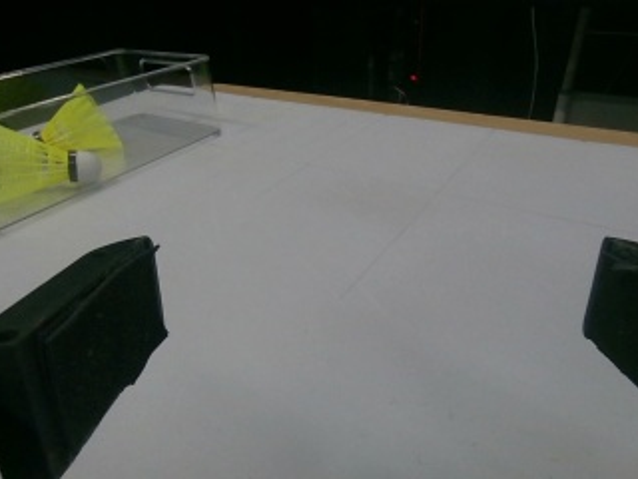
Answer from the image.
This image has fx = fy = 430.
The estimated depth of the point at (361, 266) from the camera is 25.4 centimeters.
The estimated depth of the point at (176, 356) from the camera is 20.7 centimeters.
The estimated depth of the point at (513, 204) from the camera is 29.9 centimeters.
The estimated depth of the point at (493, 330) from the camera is 20.5 centimeters.
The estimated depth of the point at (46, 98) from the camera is 43.9 centimeters.
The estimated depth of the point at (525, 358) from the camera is 19.0 centimeters.
